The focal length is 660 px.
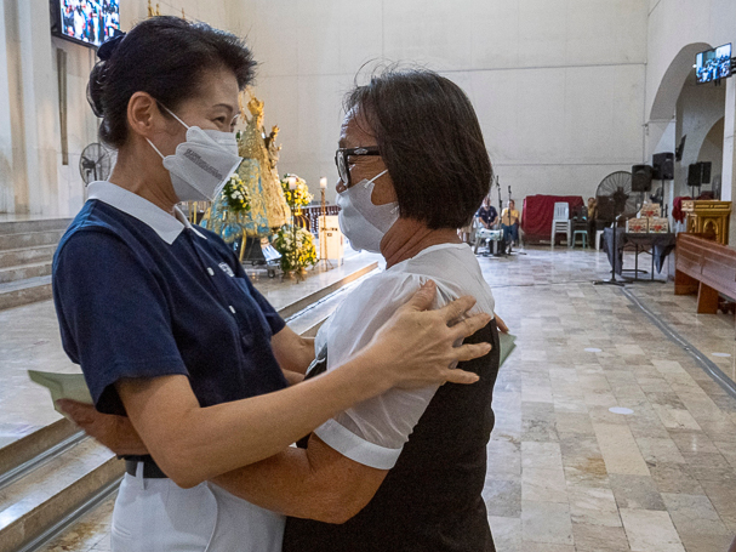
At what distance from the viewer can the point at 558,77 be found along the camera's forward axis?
1595cm

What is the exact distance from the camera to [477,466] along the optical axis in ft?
3.36

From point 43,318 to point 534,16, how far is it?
14.2 metres

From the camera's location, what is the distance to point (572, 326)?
6.72 meters

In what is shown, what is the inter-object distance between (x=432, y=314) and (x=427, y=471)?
0.26m

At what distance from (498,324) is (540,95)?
15833mm

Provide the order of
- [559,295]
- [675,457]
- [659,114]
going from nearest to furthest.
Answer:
[675,457] < [559,295] < [659,114]

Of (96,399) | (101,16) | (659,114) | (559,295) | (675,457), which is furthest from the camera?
(659,114)

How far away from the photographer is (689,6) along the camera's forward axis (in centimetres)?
1151

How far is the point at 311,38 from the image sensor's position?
55.8 feet

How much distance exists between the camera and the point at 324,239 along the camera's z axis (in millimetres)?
9866

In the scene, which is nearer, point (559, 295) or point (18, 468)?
point (18, 468)

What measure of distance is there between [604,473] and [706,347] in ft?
9.83

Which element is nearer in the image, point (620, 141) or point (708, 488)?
point (708, 488)

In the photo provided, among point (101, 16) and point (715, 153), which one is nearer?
point (101, 16)

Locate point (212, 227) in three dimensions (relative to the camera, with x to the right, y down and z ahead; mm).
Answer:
(-1915, -598, 8097)

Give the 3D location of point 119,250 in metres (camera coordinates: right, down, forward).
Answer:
(-0.36, -0.04, 0.94)

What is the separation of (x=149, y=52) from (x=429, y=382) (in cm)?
70

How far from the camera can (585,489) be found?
308 cm

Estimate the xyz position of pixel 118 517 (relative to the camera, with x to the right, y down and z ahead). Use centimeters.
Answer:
(-42, 41, 111)

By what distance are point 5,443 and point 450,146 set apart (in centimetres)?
244

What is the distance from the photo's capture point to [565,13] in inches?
622

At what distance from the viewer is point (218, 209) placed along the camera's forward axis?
7.88m
